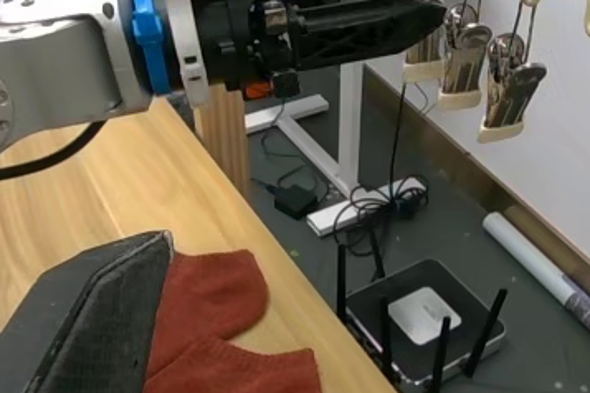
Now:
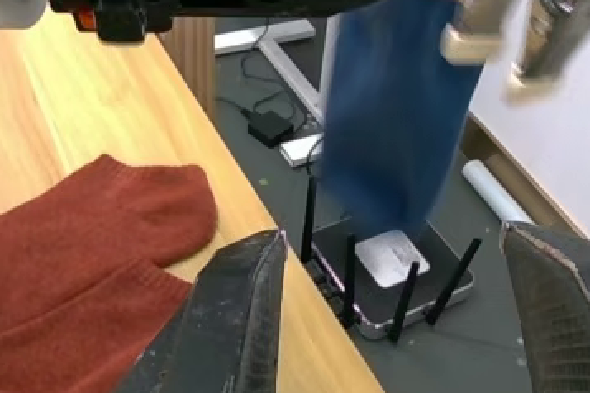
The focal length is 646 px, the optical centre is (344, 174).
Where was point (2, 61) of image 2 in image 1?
[70, 175]
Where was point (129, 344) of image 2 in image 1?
out of view
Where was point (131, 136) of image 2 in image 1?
[186, 229]
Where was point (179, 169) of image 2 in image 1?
[231, 254]
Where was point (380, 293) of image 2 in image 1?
[417, 350]
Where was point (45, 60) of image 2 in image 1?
[105, 170]
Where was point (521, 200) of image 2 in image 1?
[542, 247]
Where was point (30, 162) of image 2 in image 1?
hidden
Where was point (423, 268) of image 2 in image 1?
[455, 322]
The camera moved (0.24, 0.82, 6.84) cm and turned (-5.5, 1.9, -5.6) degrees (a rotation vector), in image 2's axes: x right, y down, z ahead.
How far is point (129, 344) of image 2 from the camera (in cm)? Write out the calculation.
Match in image 1: out of view, so can't triangulate
Depth ~ 31.1 cm
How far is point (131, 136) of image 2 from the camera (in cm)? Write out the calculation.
Match in image 1: (186, 229)
Lens distortion: small
Corrected for the turn = (186, 229) rotated by (5.5, -1.9, 5.6) degrees = (162, 150)
Parallax in x = 162 - 131 = 31 px
Pixels from centre = 162 - 344 = -182 px
Depth = (focal length * move right - pixels from centre * move ahead) / parallax = (646 * 0.24 - (-182) * 6.84) / 31 = (155.04 - (-1244.88)) / 31 = 1399.92 / 31 = 45.2 cm
